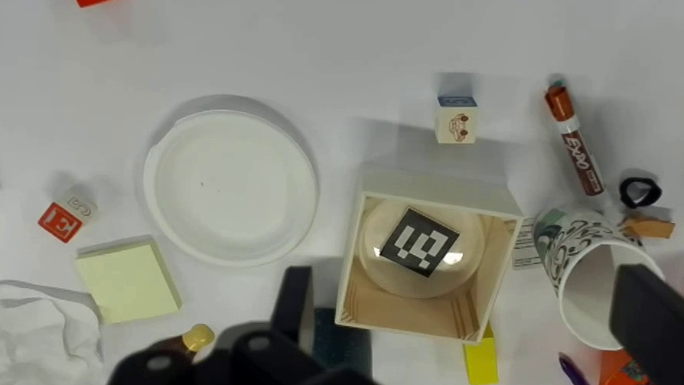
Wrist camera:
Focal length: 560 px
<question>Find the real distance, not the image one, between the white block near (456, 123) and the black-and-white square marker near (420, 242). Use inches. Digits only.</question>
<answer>5</answer>
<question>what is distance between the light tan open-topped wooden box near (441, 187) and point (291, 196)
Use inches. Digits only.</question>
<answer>5</answer>
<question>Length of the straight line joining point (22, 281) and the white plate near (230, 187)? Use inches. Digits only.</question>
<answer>10</answer>
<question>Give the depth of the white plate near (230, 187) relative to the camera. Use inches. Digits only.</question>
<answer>20</answer>
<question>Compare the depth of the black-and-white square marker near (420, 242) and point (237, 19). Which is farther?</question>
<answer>black-and-white square marker near (420, 242)</answer>
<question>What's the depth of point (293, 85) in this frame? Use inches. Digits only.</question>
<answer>18</answer>
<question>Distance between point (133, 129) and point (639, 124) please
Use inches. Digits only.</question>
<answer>17</answer>
